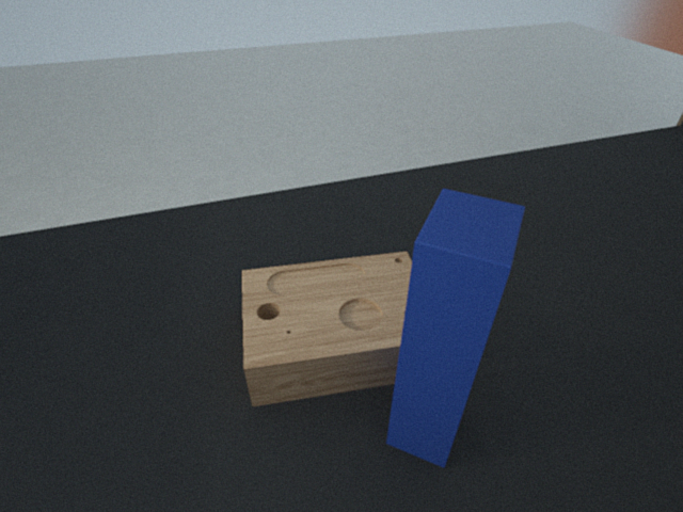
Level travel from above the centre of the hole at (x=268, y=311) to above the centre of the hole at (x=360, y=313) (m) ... 0.090
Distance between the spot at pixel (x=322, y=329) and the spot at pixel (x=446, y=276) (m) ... 0.189
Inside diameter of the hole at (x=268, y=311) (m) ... 0.023
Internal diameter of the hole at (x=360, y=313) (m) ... 0.043
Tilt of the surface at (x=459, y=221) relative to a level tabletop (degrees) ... 0
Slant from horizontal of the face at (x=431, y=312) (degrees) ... 90
